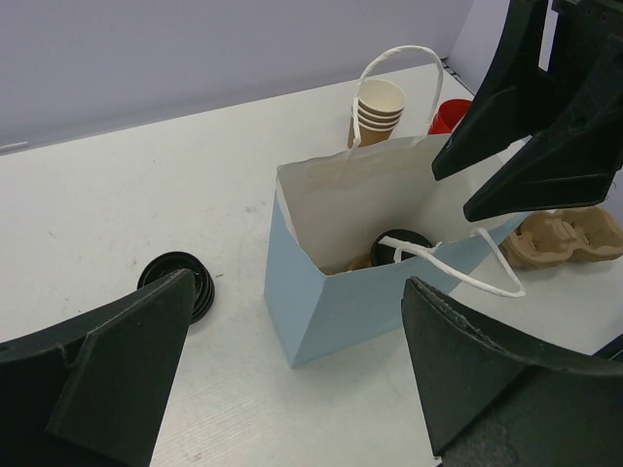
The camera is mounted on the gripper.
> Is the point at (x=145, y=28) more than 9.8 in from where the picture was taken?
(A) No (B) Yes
B
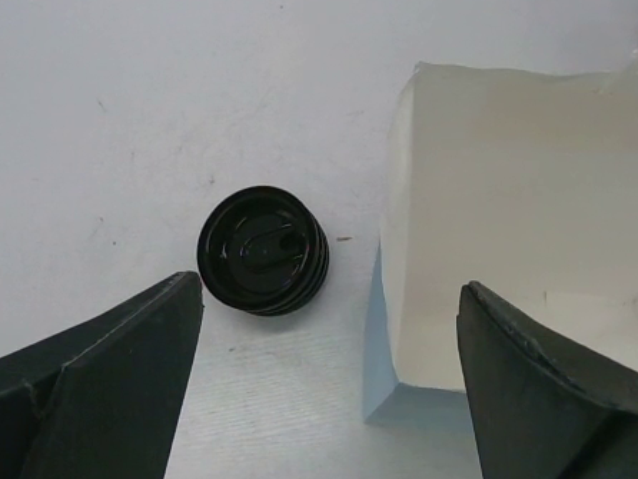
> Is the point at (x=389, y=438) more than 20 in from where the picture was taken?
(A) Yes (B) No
B
